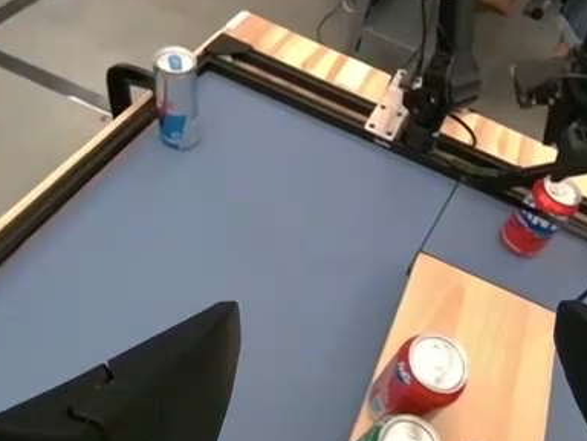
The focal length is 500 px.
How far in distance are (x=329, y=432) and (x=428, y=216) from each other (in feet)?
1.168

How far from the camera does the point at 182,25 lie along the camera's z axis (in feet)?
8.067

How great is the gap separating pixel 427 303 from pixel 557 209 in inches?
8.84

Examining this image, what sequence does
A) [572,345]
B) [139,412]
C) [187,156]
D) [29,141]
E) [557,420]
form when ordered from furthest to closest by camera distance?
[29,141] → [187,156] → [557,420] → [572,345] → [139,412]

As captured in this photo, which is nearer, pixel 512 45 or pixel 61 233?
pixel 61 233

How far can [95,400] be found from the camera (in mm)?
66

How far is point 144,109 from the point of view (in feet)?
2.503

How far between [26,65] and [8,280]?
1836 millimetres

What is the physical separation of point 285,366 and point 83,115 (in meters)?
1.681

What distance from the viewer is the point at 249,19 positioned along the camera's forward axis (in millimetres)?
1002

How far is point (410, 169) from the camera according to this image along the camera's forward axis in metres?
0.787

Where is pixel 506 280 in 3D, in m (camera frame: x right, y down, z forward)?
(0.305, 0.086, 0.674)

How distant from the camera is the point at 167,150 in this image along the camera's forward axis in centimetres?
73.8

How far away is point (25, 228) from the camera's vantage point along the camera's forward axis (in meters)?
0.612

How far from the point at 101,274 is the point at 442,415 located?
16.36 inches

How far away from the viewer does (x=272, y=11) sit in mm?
2671

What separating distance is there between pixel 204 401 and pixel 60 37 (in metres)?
2.499

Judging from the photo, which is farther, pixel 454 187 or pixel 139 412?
pixel 454 187

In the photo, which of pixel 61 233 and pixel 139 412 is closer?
pixel 139 412

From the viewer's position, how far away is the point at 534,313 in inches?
23.34

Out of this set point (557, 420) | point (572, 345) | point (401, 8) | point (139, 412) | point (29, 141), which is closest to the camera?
point (139, 412)

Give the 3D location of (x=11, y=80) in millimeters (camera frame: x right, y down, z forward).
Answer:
(-1055, -527, 2018)

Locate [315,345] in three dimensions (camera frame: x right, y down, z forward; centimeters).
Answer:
(2.8, 14.7, 58.1)
